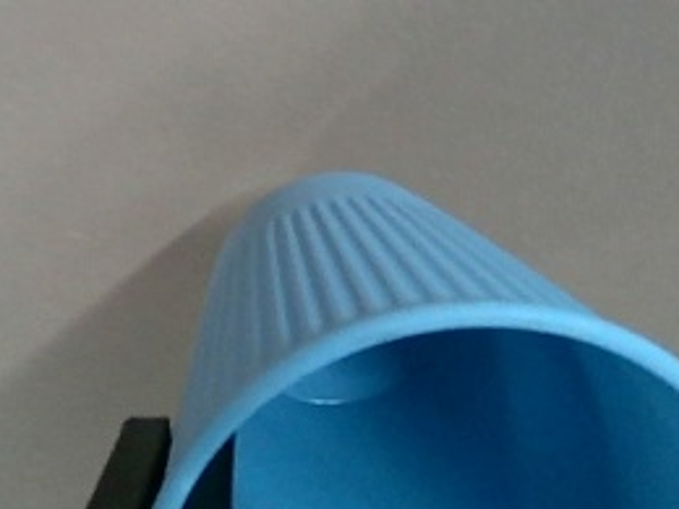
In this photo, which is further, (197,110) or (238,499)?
(197,110)

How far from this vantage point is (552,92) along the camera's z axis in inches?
10.67

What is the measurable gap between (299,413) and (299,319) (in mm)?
113

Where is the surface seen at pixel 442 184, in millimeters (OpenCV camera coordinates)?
(27, -19, 271)

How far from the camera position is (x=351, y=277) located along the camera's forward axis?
144mm

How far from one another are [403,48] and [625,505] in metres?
0.13

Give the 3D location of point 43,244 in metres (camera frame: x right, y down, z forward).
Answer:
(-0.075, -0.002, 0.252)

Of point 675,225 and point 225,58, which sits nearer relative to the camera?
point 225,58

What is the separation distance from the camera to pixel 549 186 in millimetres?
277

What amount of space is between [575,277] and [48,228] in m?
0.14

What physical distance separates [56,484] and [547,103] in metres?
0.16

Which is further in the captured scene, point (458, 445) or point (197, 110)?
point (197, 110)

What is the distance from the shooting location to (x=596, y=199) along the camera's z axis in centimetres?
28.1

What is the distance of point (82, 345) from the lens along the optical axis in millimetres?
261

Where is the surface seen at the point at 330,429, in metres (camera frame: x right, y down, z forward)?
(-0.003, 0.039, 0.238)

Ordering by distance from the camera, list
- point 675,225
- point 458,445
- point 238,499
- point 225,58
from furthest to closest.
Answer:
point 675,225
point 225,58
point 458,445
point 238,499

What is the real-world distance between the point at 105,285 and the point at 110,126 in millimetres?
41

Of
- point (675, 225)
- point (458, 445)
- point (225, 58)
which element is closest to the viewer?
point (458, 445)

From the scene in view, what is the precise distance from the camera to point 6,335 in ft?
0.84

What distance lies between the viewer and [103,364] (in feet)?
0.86

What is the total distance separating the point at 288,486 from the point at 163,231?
0.08 m

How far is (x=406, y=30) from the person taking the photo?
0.26 metres

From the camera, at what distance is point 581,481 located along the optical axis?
19.0 centimetres
